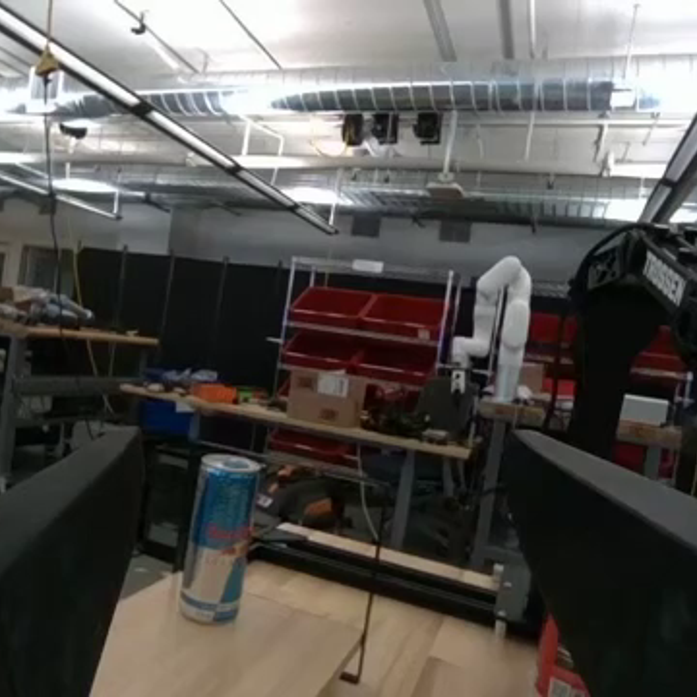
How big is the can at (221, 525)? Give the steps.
Actual size ~ 14.2 cm
Edge pixels: (206, 623), (232, 456)
Size in the image = sqrt((232 - 206)**2 + (623 - 456)**2) = 169 px
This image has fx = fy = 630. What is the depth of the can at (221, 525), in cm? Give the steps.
Distance = focal length * actual size / size in the image = 630 * 14.2 / 169 = 52.9 cm
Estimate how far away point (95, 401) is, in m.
4.12
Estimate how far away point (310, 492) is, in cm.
279.1
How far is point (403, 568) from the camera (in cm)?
83.7
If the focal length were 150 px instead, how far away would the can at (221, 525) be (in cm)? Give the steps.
Distance = focal length * actual size / size in the image = 150 * 14.2 / 169 = 12.6 cm
